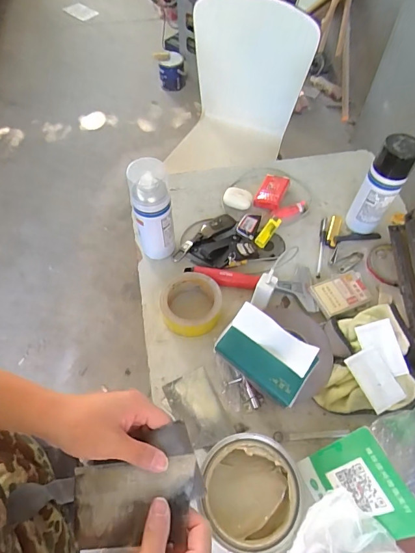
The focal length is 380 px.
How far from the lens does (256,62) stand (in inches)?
50.10

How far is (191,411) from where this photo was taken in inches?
22.90

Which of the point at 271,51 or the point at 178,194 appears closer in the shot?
the point at 178,194

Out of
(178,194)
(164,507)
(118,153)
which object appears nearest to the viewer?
(164,507)

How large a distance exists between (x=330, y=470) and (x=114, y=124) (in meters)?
1.904

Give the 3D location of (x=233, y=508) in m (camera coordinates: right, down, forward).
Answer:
(0.033, 0.291, 0.471)

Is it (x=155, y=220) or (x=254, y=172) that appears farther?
(x=254, y=172)

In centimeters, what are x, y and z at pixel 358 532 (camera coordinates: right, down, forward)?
(17.7, 30.1, 44.1)

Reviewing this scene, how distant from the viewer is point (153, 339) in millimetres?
643

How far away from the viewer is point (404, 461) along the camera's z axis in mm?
521

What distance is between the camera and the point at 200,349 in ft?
2.081

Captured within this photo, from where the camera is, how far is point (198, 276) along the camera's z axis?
25.82 inches

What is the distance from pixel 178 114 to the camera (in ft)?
6.562

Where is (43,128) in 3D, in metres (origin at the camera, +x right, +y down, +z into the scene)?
(-0.823, -0.745, 1.891)

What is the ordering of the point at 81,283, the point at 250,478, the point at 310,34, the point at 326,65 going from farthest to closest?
the point at 326,65, the point at 81,283, the point at 310,34, the point at 250,478

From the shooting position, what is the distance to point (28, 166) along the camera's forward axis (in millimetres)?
1748

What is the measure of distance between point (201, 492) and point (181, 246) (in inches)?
17.64

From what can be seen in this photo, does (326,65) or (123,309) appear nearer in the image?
(123,309)

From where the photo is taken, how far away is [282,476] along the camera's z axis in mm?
495

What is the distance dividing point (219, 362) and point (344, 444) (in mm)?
225

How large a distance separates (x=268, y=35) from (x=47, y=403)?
123.6cm

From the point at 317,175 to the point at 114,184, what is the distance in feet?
3.674

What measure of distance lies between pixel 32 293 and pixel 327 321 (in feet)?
4.055
